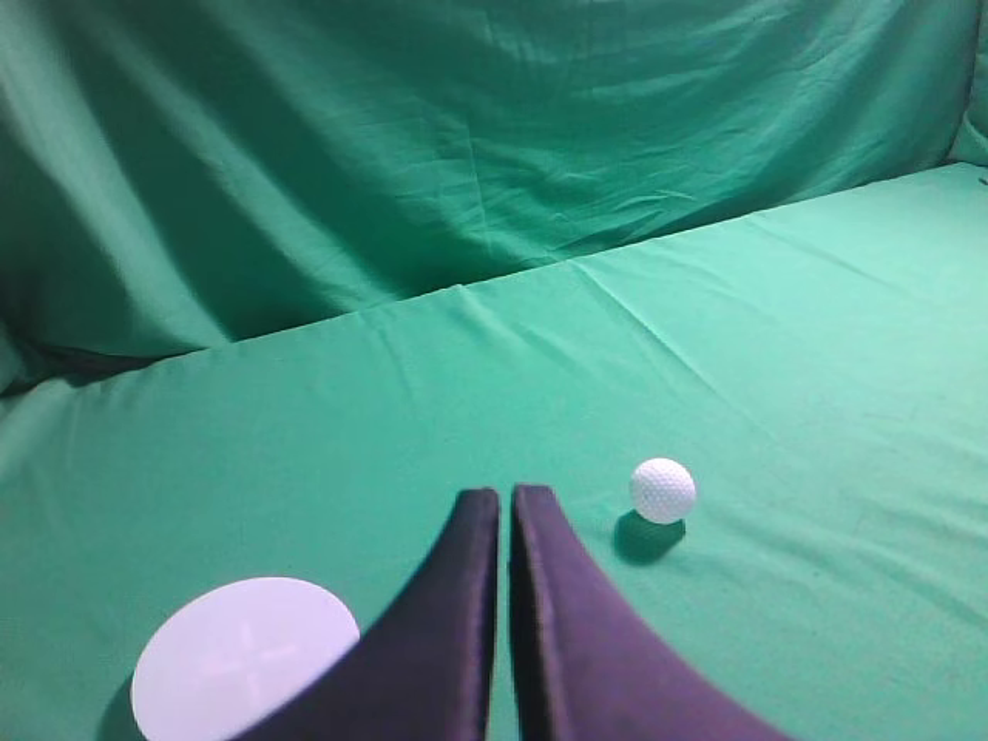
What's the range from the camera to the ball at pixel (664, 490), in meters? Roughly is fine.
Approx. 0.46 meters.

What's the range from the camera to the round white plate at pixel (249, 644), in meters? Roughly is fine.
Approx. 0.43 meters.

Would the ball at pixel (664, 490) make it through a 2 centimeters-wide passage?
No.

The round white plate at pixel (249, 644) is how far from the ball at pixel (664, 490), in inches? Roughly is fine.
Approx. 10 inches.

